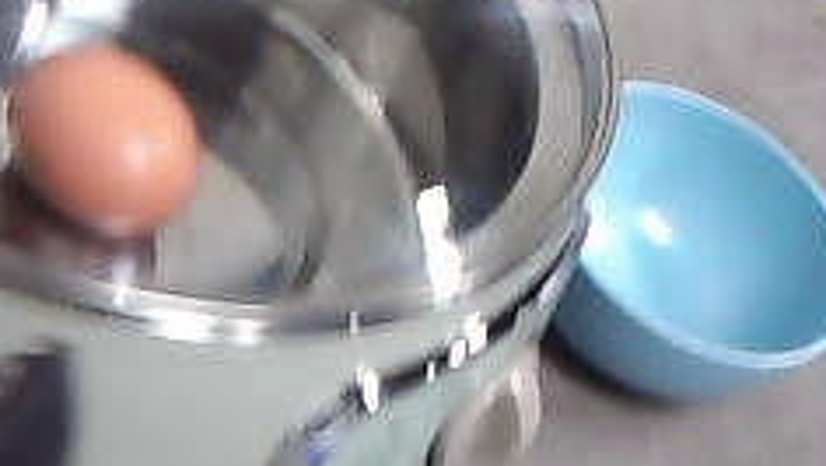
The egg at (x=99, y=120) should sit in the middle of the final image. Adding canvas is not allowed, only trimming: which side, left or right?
right
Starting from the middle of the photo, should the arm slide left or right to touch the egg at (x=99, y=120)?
left
